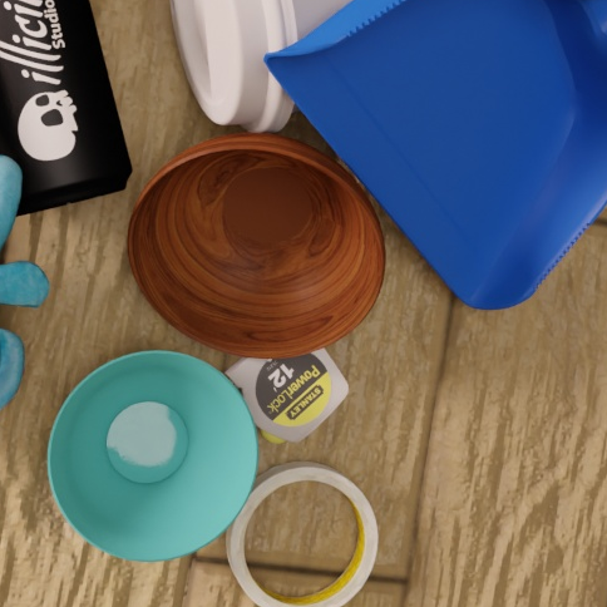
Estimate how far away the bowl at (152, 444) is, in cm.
68.4
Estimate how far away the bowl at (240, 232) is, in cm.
67.7
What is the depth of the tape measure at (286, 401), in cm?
71.5
